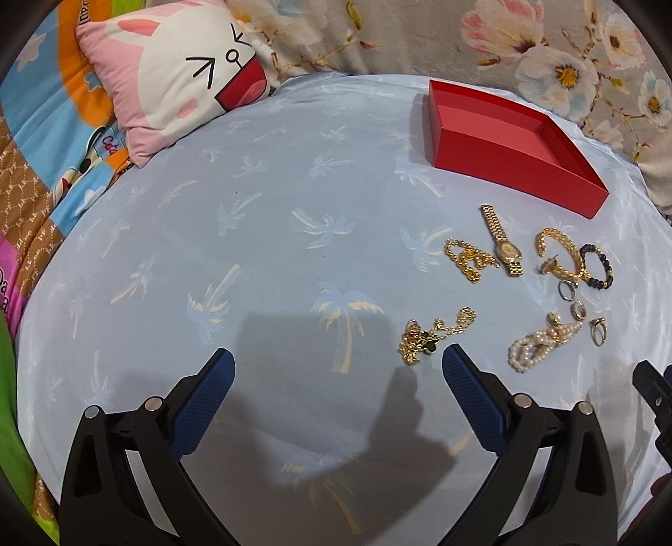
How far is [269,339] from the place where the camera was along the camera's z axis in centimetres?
14.2

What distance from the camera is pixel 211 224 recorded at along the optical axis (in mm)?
201

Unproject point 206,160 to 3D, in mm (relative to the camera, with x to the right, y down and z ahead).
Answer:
(-164, -142, 275)

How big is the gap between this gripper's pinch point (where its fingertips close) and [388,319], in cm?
3.6

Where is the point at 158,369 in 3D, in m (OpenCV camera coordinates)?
(-0.114, 0.062, 0.128)

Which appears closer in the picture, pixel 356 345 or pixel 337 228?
pixel 356 345

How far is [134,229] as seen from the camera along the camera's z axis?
0.206 metres

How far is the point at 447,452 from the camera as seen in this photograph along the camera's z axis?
10.1 centimetres

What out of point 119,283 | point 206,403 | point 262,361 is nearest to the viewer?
point 206,403

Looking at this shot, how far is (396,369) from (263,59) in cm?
65.2

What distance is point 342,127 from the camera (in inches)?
12.08

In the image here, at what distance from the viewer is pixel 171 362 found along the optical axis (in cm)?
13.2

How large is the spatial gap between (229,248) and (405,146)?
0.227 metres

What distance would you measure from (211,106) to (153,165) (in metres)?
0.152

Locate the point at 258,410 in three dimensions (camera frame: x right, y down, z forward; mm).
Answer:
(-41, 73, 119)

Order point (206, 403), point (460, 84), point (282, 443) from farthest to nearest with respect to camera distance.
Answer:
point (460, 84) > point (282, 443) > point (206, 403)

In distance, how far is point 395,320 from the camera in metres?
0.148

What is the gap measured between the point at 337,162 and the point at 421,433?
24.6cm

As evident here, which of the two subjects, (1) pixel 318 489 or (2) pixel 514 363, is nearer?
(1) pixel 318 489

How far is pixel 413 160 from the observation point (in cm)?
25.4

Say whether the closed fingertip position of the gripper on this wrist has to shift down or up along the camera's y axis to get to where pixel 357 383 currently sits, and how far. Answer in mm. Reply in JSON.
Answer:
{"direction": "down", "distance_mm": 24}

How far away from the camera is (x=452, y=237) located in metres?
0.186

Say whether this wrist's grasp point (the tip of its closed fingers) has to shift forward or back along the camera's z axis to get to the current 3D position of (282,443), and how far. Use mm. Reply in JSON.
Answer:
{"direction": "back", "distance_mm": 22}

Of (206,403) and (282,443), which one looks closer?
(206,403)

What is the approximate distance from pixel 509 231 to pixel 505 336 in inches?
4.15

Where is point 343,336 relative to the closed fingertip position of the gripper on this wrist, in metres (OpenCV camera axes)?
(0.005, 0.001, 0.013)
